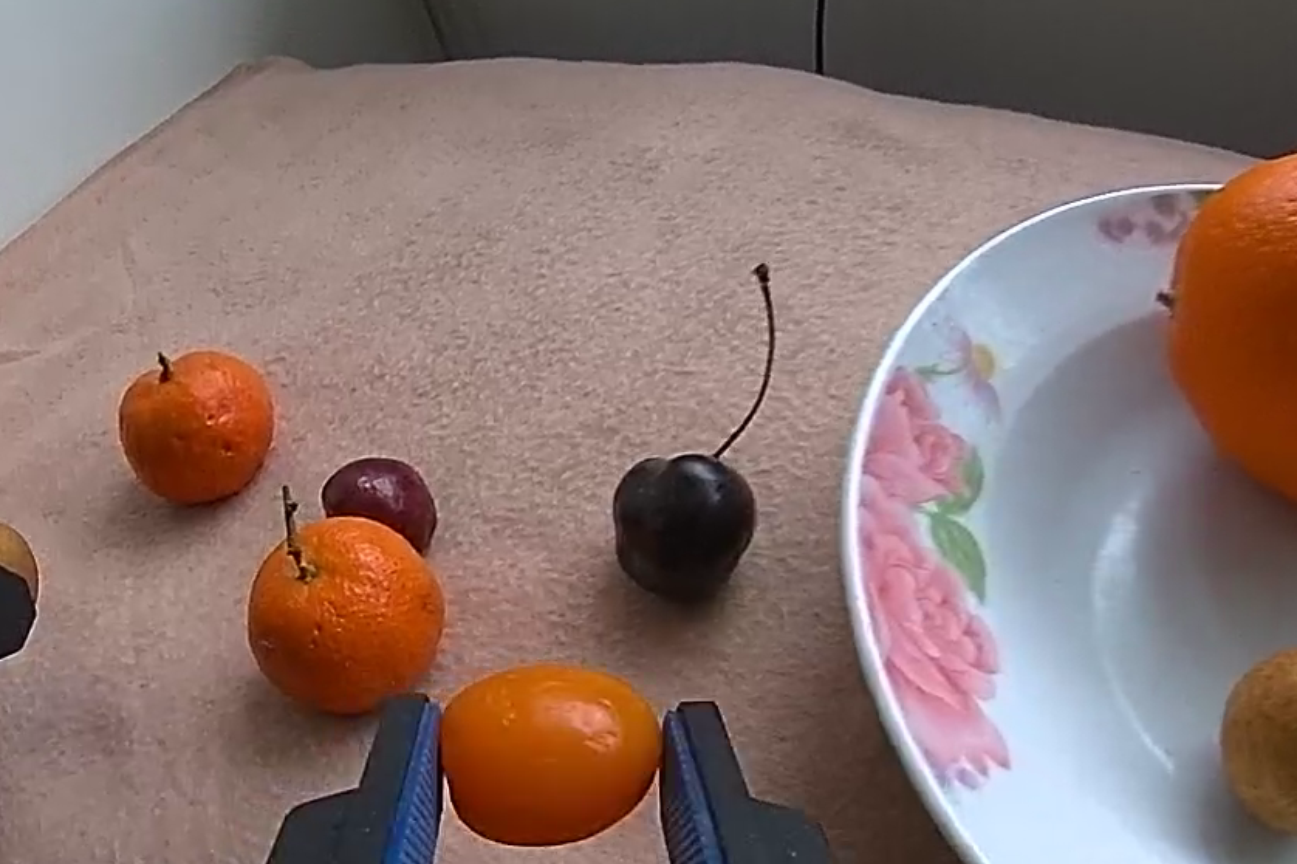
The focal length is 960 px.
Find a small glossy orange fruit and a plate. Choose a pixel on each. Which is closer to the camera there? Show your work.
Small glossy orange fruit: pixel (553, 754), depth ~ 11.1 cm
Plate: pixel (1060, 579), depth ~ 14.7 cm
Depths: 11.1 < 14.7
Closer to the camera: small glossy orange fruit
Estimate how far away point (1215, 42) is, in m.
0.288
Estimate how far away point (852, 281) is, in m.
0.221
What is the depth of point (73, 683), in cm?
20.4
